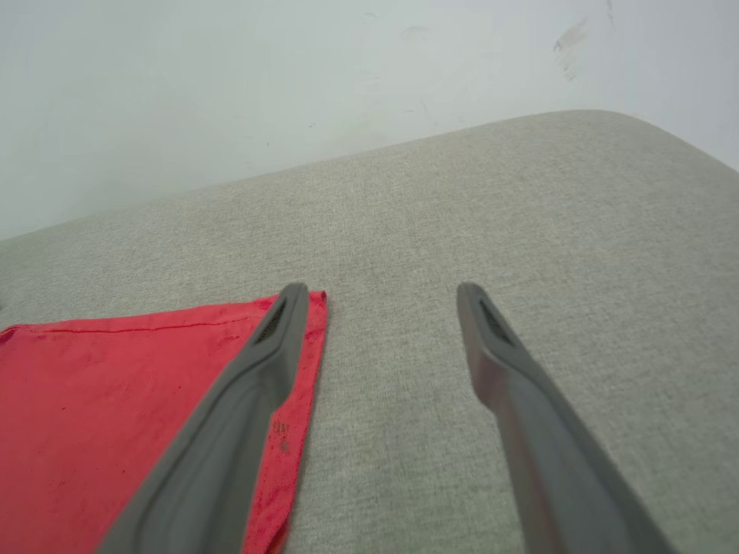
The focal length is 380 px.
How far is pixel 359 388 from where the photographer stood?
174 mm

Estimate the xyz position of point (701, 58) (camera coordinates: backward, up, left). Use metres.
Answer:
(-0.506, 0.315, -0.479)

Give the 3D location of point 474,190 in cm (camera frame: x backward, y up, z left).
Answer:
(-27.7, 6.5, -7.8)

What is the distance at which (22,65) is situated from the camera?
0.452 metres

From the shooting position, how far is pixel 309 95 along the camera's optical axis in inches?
19.87

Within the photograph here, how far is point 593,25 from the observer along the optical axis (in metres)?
0.473

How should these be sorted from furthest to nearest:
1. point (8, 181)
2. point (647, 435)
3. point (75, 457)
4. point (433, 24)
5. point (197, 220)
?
point (8, 181)
point (433, 24)
point (197, 220)
point (75, 457)
point (647, 435)

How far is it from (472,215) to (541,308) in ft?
0.292

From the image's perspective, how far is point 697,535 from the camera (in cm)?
11.7

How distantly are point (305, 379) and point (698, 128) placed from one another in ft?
2.454

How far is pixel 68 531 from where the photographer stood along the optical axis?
15.0 centimetres

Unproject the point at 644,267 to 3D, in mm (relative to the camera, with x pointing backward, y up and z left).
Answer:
(-198, 5, -149)

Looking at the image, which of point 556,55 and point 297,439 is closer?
point 297,439

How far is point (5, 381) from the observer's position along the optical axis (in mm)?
216

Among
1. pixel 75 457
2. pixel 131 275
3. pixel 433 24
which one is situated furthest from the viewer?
pixel 433 24

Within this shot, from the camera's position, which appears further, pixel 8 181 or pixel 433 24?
pixel 8 181

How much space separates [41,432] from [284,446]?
0.134 m

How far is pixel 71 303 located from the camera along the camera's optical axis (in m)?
0.265

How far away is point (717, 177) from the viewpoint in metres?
0.256

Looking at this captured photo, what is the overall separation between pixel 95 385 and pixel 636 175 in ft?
1.216

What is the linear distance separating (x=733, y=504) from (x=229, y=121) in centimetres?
59.0

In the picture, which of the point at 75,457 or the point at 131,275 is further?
the point at 131,275

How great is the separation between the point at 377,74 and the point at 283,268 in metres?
0.370
